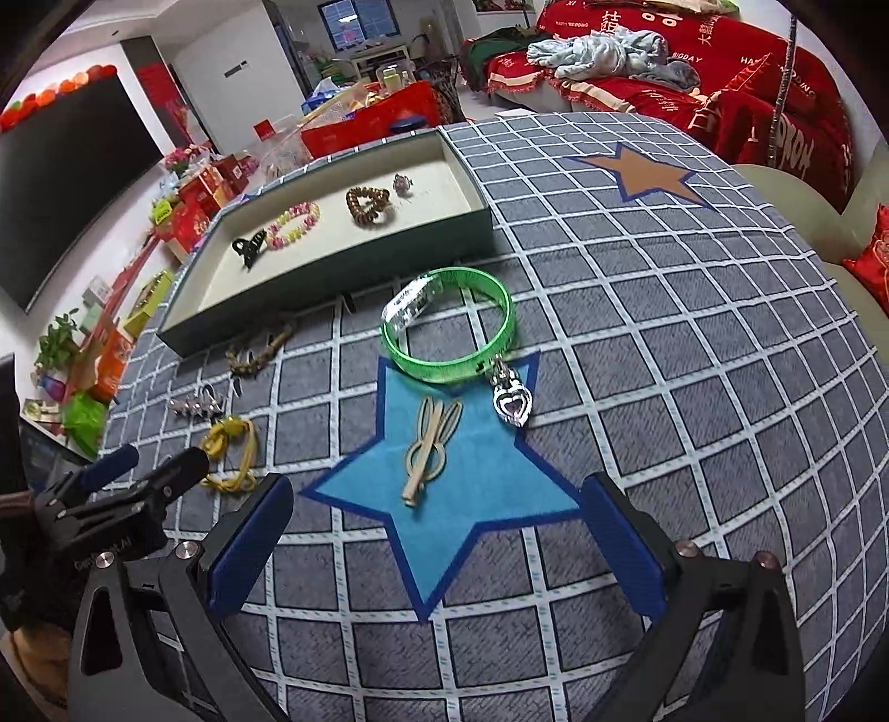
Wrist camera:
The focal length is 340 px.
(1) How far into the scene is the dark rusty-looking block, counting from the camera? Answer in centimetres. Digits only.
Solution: Not in view
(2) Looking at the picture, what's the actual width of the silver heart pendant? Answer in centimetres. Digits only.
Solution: 1.8
